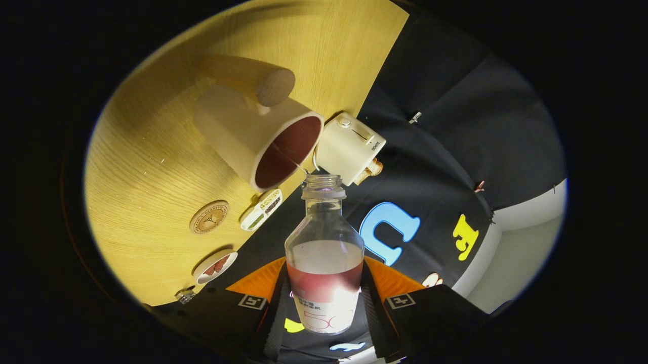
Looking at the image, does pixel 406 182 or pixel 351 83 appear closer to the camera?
pixel 351 83

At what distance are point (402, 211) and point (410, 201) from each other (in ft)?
0.277

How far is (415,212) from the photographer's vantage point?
816mm

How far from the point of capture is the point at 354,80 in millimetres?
355

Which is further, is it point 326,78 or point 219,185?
point 326,78

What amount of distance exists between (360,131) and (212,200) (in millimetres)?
405

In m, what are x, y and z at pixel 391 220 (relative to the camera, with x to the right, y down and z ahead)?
(0.316, 0.187, 0.782)

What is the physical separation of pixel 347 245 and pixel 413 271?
90.4cm

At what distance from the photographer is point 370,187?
817mm

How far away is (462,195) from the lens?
913 millimetres

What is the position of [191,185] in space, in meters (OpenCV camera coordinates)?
(-0.174, -0.004, 0.157)

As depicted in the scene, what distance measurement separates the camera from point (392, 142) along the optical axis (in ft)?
3.056

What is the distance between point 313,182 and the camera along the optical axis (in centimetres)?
11.4

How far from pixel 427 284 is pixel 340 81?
1185mm

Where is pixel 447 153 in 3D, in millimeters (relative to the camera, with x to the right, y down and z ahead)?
(811, -274, 897)

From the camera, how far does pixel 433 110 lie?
28.33 inches

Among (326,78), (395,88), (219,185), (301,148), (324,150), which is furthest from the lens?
(395,88)

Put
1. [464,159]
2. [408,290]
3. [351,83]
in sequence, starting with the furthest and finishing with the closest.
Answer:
1. [464,159]
2. [351,83]
3. [408,290]

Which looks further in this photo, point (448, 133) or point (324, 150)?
point (448, 133)

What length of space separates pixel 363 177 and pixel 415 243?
0.579m

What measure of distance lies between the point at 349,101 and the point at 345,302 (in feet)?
1.749

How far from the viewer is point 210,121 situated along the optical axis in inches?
3.45

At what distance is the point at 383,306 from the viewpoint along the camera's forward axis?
0.064m
